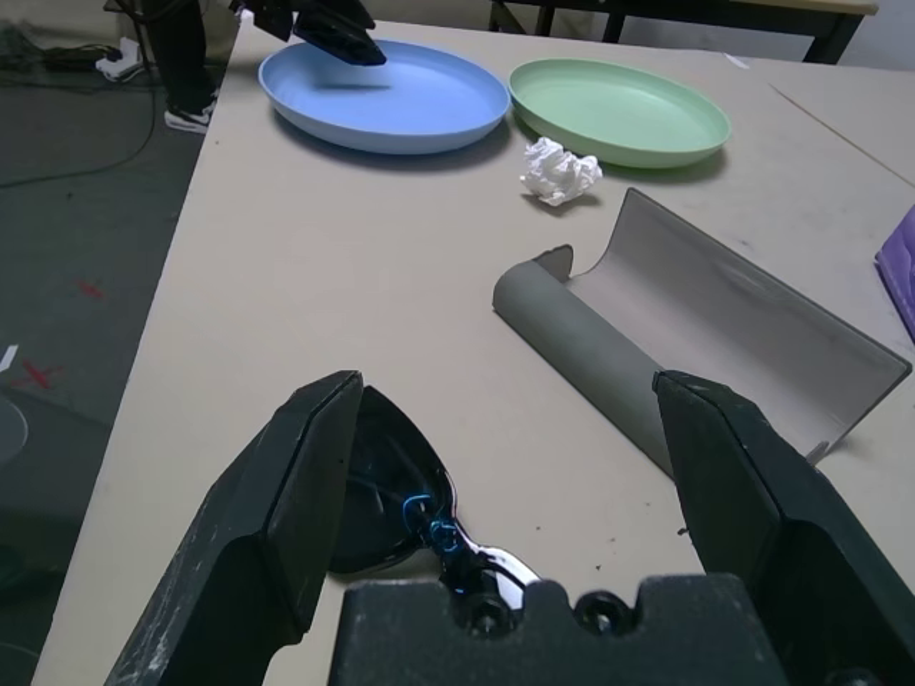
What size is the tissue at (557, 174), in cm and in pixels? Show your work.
Actual span ~ 4.6 cm
Endpoints: (526, 162), (588, 187)
Apparent span = sqrt((588 - 526)**2 + (187 - 162)**2) = 67 px
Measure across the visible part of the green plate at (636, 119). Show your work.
Actual span ~ 18.0 cm
Endpoints: (509, 86), (723, 142)
Apparent span = sqrt((723 - 509)**2 + (142 - 86)**2) = 221 px
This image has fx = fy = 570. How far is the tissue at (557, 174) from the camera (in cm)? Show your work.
Distance = focal length * actual span / apparent span = 570 * 4.6 / 67 = 39.1 cm
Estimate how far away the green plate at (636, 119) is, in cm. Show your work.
Distance = focal length * actual span / apparent span = 570 * 18.0 / 221 = 46.4 cm
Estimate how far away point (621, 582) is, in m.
0.193
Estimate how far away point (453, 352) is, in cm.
26.2
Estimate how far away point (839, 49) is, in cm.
120.0
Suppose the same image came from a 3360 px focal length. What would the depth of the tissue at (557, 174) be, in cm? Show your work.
Distance = focal length * actual span / apparent span = 3360 * 4.6 / 67 = 230.7 cm
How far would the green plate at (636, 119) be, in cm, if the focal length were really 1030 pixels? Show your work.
Distance = focal length * actual span / apparent span = 1030 * 18.0 / 221 = 83.9 cm
